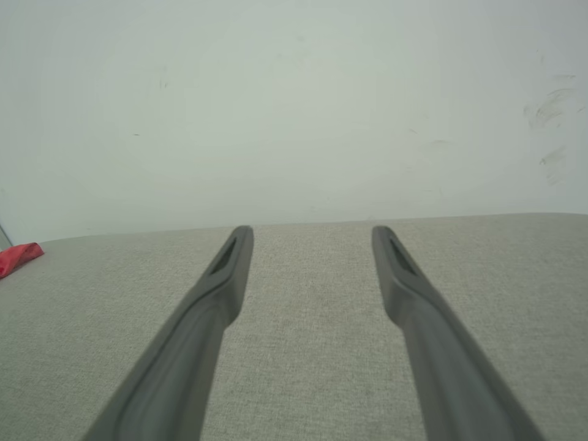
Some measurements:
So how far away from us is the surface at [105, 302] in this picture? Answer in cm. Answer in a sentence.
Answer: It's 36.6 centimeters away.
Which would the camera see as farther away: the surface at [271, 175] or the surface at [76, 385]? Answer in a sentence.
Answer: The surface at [271, 175], it's more distant.
Can you tell how far the surface at [259, 361] is from the camera? Answer in cm. Answer in a sentence.
Answer: It's about 25.3 centimeters away.
From where the camera stands, is the surface at [346, 189] or the surface at [255, 414] closer? Answer in a sentence.
Answer: The surface at [255, 414] is closer.
how far the surface at [255, 414] from the surface at [271, 175]
Answer in cm. Tell me briefly.
Answer: Close to 51.7 centimeters.
camera to the surface at [535, 185] distance pls
Answer in cm. Answer in a sentence.
Answer: That's 56.0 centimeters.
How much is the distance from the surface at [535, 185] to the surface at [259, 361]? Answer in cm. Answer in a sentence.
Answer: That's roughly 62.6 centimeters.
